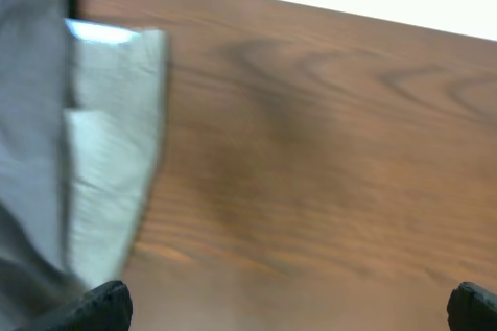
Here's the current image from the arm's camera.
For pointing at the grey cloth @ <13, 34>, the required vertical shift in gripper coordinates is up.
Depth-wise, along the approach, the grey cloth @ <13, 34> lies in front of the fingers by 0.25 meters.
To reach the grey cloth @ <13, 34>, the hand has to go left.
